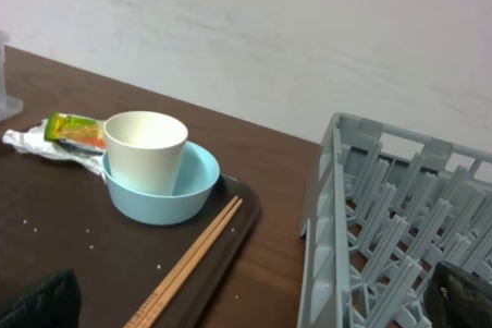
- With x growing to the right, is centre_x minus the white cup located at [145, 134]'s x less than zero?
= no
- Which of the image's two halves, left or right, should you print if you want the white cup out of the print?
= right
